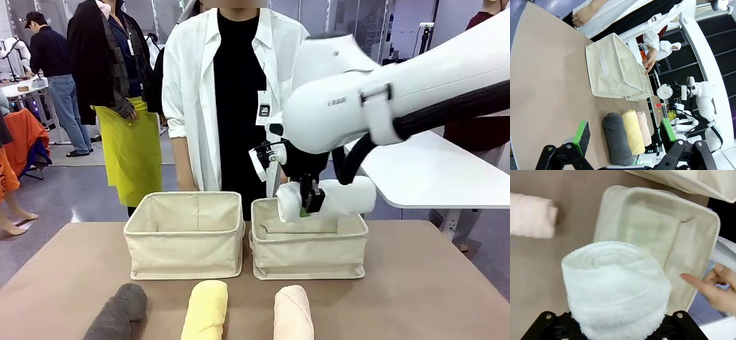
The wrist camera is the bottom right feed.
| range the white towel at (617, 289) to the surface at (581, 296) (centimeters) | 2.3 |
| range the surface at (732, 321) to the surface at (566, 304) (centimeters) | 108.7 |
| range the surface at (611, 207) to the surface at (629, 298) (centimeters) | 18.6 |
